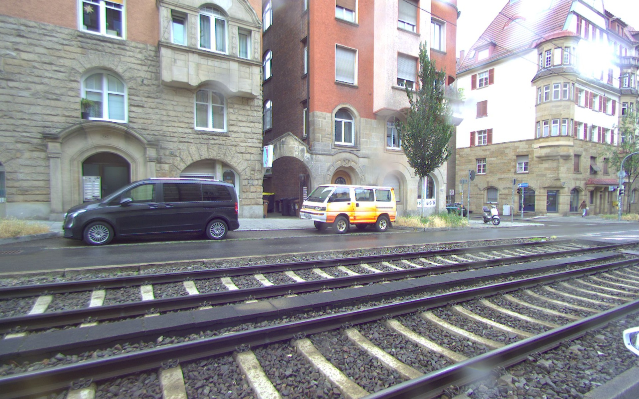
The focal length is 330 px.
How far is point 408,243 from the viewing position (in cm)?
984

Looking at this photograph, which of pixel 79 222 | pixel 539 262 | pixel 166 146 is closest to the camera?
pixel 539 262

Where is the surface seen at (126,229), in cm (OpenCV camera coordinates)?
(-561, 75, 942)

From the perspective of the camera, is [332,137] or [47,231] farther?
[332,137]

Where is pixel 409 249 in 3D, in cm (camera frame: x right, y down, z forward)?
(238, 125, 889)

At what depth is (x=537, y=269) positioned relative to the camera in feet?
24.3

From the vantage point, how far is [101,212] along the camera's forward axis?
9.02 metres

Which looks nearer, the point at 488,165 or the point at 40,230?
the point at 40,230

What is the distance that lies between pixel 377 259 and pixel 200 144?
10233 millimetres

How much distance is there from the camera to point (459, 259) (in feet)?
28.9

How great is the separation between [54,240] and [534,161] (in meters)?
38.1

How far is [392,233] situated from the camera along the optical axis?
14.5m

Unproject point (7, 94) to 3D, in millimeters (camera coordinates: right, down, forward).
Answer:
(-10977, -3608, 11446)

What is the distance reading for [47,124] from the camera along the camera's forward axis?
1201 cm

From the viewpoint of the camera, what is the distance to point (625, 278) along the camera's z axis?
7.16 m

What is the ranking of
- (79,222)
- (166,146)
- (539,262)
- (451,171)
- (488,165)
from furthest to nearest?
(451,171) → (488,165) → (166,146) → (79,222) → (539,262)

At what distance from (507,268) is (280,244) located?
5799 mm

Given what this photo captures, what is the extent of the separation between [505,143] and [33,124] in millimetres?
38950

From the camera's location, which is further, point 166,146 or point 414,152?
point 414,152

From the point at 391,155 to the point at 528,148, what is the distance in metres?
21.4

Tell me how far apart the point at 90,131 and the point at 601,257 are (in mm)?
17713

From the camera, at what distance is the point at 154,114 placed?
13.9 meters

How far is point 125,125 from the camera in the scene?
511 inches
